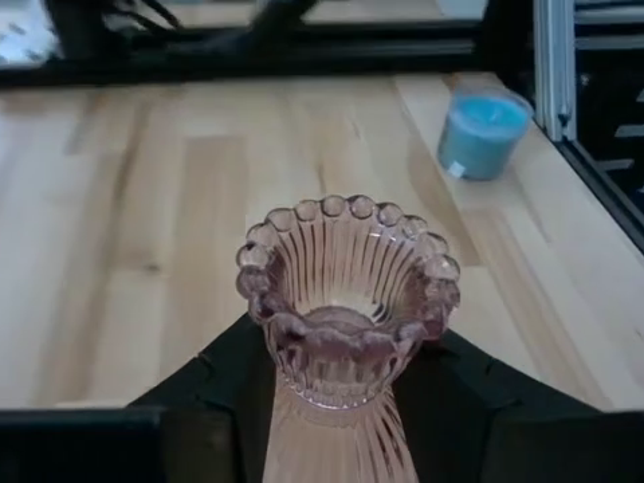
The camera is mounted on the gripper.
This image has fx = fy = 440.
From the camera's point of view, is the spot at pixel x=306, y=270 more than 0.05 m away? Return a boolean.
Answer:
True
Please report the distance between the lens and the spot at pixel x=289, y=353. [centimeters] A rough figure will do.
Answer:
~8 cm
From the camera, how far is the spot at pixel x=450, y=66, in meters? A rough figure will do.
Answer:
~0.40 m
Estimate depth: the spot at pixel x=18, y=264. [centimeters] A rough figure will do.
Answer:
~23 cm
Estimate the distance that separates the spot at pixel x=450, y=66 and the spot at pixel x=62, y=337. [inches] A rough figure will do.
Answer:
~15 in
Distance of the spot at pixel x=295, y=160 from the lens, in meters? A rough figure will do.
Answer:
~0.31 m
